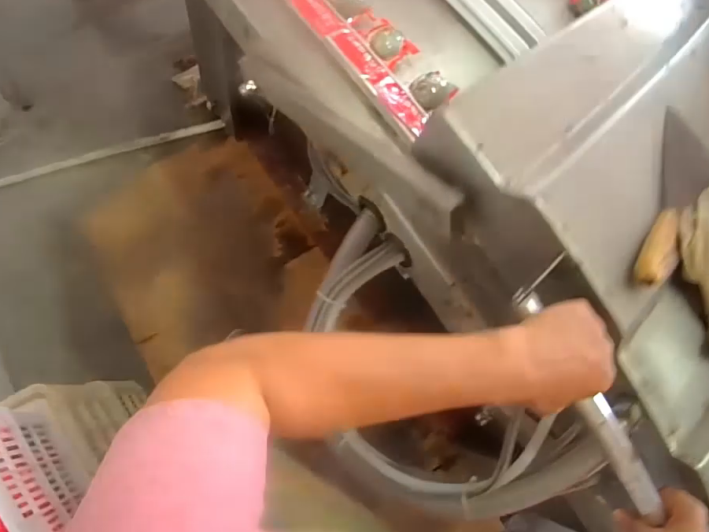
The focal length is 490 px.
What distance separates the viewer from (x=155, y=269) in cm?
120.3

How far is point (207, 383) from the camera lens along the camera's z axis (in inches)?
10.78

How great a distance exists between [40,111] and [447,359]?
1496mm

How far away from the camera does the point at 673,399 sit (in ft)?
1.283

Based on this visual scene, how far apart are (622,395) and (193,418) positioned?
40.0cm

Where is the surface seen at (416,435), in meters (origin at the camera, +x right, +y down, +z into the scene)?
(0.178, 0.479, 1.299)

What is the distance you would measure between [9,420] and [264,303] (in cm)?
83.6

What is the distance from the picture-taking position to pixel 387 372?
29.1 cm

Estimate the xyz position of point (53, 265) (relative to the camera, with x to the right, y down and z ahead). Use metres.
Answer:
(-0.730, 0.027, 1.029)

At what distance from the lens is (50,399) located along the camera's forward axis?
67.5 cm

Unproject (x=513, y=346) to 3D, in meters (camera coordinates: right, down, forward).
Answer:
(0.108, 0.057, 0.316)

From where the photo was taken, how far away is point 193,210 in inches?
49.79

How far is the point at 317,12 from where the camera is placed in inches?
23.14

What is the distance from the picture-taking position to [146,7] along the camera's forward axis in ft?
3.975

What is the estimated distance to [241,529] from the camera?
198mm
